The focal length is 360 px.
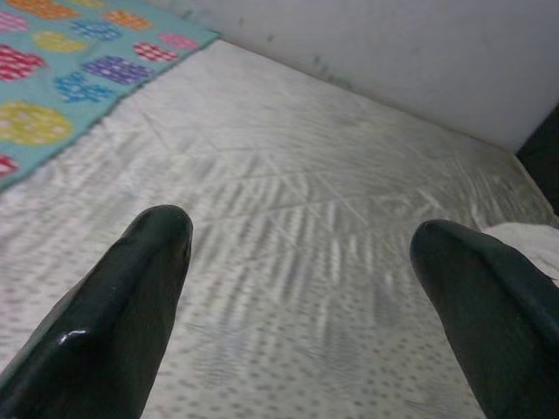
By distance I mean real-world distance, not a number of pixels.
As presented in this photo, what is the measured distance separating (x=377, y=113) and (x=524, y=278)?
49.23 inches

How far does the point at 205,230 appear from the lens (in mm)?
573

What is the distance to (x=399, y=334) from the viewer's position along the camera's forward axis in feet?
1.77

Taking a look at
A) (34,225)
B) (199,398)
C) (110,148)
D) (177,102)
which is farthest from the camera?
(177,102)

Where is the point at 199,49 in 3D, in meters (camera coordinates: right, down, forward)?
(-0.271, -0.520, 1.154)

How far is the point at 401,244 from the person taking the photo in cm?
71.7

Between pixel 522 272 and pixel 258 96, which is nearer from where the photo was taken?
pixel 522 272

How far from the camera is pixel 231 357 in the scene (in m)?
0.43

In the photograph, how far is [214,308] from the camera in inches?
18.62

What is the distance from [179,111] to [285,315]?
1.831 ft

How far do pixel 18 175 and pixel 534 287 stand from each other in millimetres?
659

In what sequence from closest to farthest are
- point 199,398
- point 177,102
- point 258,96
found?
1. point 199,398
2. point 177,102
3. point 258,96

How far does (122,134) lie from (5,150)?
0.19 m

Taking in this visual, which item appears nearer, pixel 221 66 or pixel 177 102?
pixel 177 102

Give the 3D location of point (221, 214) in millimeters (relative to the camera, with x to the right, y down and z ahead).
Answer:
(-106, 10, 614)

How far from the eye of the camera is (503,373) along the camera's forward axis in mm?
67

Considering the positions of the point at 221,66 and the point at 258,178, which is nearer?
the point at 258,178

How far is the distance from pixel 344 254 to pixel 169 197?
0.32 m

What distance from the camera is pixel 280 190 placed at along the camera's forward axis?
71.9 cm

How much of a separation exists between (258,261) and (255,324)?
110 millimetres

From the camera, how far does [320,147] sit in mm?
915

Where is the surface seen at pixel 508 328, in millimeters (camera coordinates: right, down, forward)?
(42, 22, 65)

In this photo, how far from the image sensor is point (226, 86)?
1.01 metres
